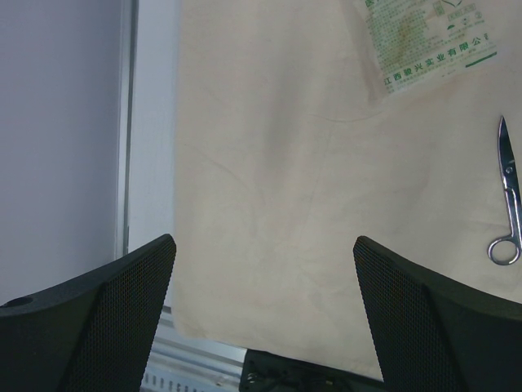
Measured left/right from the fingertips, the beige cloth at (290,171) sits 2 centimeters right.
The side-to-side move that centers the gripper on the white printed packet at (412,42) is 11 centimeters right.
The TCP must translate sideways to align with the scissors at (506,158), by 20 centimeters right.
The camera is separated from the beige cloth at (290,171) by 30 centimeters.
